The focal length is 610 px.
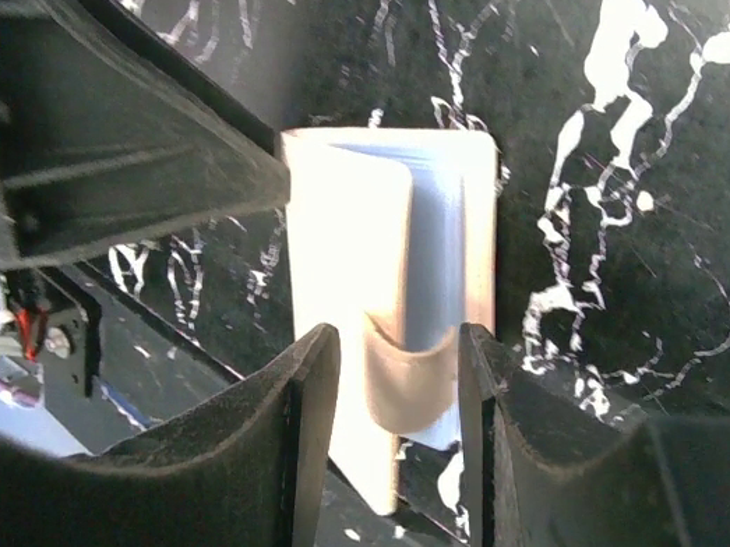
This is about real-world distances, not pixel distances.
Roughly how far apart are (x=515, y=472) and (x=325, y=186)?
12.2 cm

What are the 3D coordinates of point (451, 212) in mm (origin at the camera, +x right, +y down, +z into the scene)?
(26, -18, 178)

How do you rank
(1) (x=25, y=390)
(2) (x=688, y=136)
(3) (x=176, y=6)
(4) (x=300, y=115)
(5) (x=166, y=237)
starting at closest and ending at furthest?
(2) (x=688, y=136) < (4) (x=300, y=115) < (3) (x=176, y=6) < (5) (x=166, y=237) < (1) (x=25, y=390)

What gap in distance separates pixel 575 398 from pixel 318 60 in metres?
0.139

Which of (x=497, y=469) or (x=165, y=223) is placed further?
(x=165, y=223)

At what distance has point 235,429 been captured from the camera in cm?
8.3

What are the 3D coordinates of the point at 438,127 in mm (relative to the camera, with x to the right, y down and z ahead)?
(23, -45, 185)

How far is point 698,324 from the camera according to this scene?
0.152m

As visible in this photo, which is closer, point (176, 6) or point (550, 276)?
point (550, 276)

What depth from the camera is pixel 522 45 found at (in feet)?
0.532

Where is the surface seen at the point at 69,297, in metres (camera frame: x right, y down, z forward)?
(-0.165, 0.014, 0.357)

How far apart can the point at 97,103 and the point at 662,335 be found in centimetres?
16.0

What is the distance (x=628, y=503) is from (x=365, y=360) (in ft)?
0.435

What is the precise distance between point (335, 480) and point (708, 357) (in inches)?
6.56

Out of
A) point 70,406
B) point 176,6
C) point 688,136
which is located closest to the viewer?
point 688,136

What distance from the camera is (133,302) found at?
12.99 inches

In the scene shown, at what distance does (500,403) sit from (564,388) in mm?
102

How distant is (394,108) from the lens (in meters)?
0.194

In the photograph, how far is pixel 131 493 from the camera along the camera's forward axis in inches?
1.87

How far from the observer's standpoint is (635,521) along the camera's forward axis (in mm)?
39

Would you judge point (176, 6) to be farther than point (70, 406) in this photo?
No

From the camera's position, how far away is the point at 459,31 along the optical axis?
173 mm

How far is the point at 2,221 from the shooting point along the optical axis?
0.505ft
